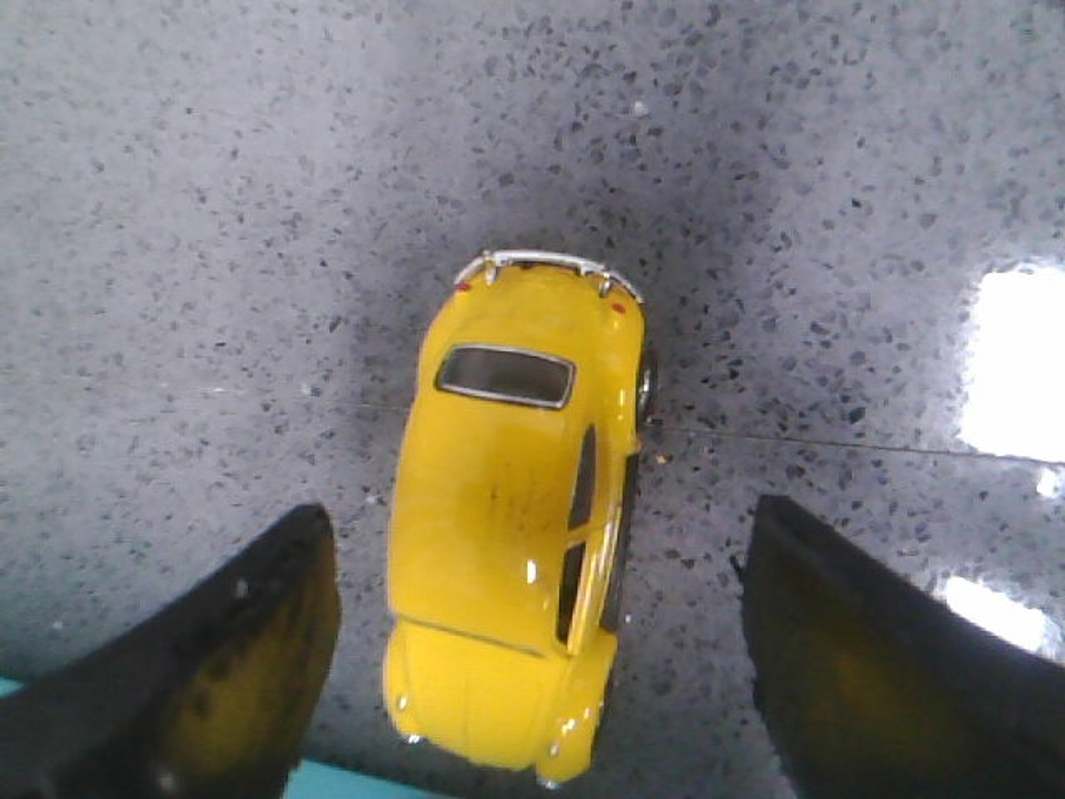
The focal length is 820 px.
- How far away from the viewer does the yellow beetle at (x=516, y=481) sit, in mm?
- ~141 millimetres
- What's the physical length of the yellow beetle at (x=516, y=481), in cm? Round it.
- ~10 centimetres
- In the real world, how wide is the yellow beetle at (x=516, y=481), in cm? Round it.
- ~4 centimetres
